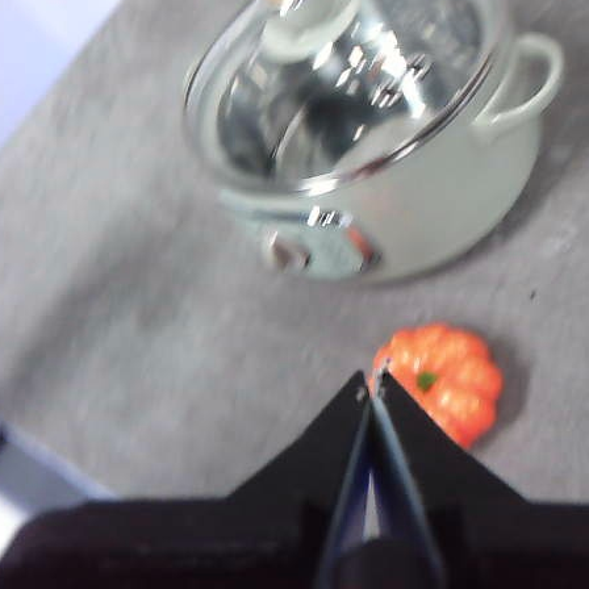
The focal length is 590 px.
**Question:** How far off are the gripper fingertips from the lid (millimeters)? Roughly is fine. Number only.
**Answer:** 387

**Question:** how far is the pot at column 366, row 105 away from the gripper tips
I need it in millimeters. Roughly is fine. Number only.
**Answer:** 405

